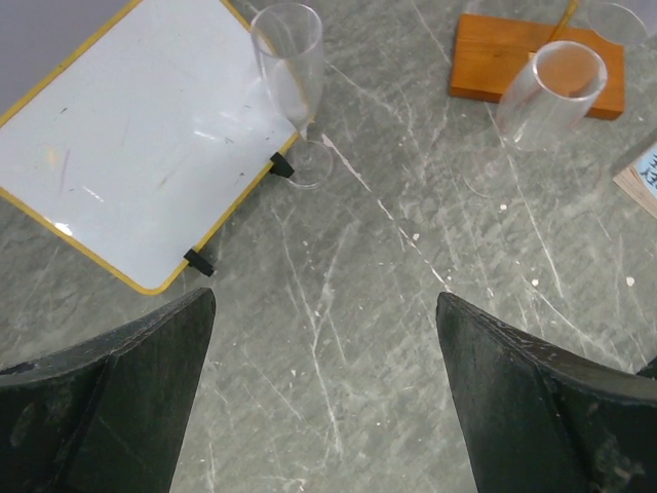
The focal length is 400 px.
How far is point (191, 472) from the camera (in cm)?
40.3
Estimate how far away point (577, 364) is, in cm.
8.3
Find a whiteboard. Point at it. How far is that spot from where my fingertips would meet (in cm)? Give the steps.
Where the fingertips would meet: pixel (330, 300), depth ≈ 14.9 cm
Whiteboard: pixel (136, 153), depth ≈ 40.8 cm
Forward = object depth - fingertip depth = 40.8 - 14.9 = 25.9 cm
Right of the fingertips ≈ -19.7 cm
Down from the fingertips ≈ -11.6 cm
Total distance = √(forward² + right² + down²) = √(25.9² + (-19.7)² + (-11.6)²) = 34.5 cm
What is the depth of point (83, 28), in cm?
50.2
